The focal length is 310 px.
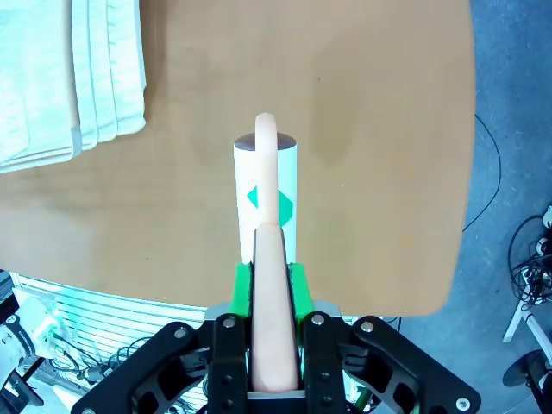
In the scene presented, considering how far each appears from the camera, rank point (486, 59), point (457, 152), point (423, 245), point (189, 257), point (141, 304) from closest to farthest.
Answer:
point (457, 152) < point (423, 245) < point (189, 257) < point (141, 304) < point (486, 59)

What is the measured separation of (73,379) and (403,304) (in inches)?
42.24

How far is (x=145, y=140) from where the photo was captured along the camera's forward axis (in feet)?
1.31

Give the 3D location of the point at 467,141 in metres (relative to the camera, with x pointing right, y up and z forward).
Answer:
(0.246, 0.091, 0.340)

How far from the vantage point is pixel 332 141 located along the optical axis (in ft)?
1.21

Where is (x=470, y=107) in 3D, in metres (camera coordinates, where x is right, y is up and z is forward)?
(0.246, 0.134, 0.325)

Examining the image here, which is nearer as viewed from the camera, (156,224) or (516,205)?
(156,224)

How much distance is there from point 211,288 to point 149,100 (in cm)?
29.3

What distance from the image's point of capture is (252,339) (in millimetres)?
110

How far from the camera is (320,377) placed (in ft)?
0.28

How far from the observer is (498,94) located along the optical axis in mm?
895

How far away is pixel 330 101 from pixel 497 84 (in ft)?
3.25

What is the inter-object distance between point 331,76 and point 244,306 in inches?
11.94

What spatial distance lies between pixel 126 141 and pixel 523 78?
132.3cm

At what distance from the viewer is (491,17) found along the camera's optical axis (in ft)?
2.60

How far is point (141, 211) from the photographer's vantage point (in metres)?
0.44

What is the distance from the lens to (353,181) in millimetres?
381

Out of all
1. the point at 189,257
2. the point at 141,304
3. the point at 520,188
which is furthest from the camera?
the point at 520,188

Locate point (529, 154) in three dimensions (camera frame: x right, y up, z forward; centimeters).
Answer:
(102.5, 23.6, 94.7)

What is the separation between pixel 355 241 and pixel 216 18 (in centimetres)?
34.1

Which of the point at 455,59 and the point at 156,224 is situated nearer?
the point at 455,59

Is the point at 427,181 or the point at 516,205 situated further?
the point at 516,205

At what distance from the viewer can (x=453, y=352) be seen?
52.04 inches
